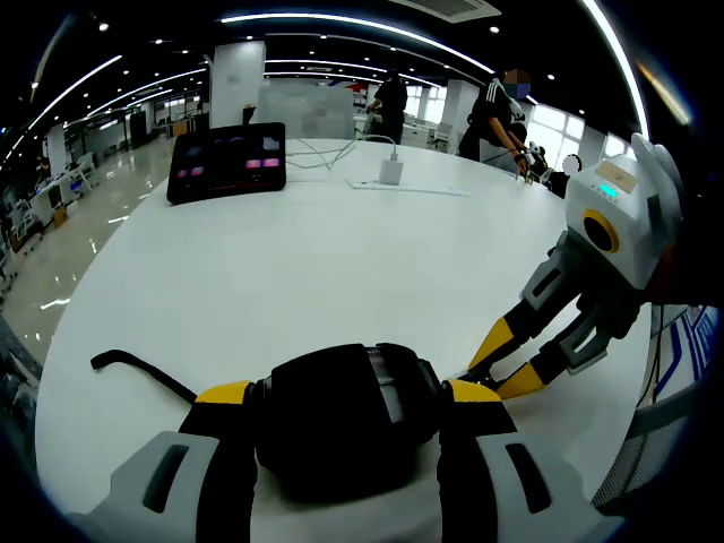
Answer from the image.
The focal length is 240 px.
The vector from the black tape measure case seen at [344, 413] to pixel [458, 347] has a length of 6 inches.
Pixel [460, 223] lies at a distance from pixel [445, 146] of about 228 inches.
The distance between the lens and the black tape measure case seen at [344, 413] is 3 inches.
Of pixel [460, 223] and pixel [499, 282], the one farther from the camera is pixel [460, 223].
